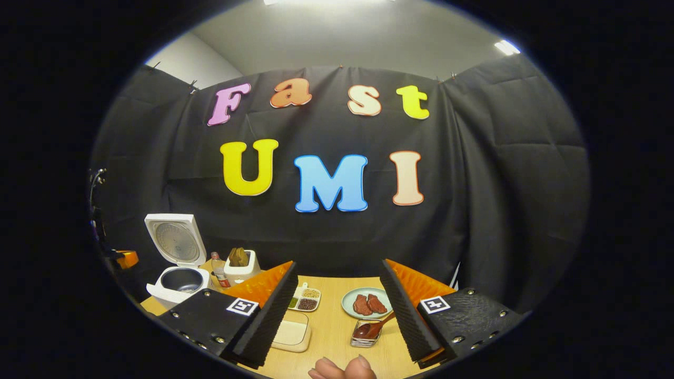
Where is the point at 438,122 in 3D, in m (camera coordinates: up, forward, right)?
(0.461, 0.767, 0.580)

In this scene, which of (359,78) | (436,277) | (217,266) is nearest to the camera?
(217,266)

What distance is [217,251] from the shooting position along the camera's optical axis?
2.367 feet

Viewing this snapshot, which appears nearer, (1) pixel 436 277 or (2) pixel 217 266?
(2) pixel 217 266

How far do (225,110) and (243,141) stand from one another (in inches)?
11.70

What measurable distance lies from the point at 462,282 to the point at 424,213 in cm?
50.1

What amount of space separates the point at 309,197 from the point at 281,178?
0.538ft

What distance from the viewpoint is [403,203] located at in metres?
0.775

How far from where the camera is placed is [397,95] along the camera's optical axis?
0.779 meters

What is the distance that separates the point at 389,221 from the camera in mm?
782

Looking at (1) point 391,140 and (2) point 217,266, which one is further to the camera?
(1) point 391,140

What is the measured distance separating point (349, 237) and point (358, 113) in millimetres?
699

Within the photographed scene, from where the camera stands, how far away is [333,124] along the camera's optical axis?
757 millimetres

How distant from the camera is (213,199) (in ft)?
2.309

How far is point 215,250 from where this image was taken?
723 millimetres

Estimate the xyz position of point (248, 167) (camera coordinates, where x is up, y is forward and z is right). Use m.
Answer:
(0.140, 0.721, -0.429)

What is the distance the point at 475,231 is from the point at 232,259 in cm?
102.8

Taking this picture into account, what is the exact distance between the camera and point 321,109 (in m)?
0.750

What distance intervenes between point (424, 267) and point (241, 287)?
0.915 meters

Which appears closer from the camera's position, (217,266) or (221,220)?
(217,266)

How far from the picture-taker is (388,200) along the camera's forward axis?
78.1 cm

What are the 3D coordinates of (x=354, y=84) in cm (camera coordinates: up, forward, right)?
(69.8, 76.5, 9.2)

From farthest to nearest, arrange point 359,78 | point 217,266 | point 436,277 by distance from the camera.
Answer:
1. point 359,78
2. point 436,277
3. point 217,266
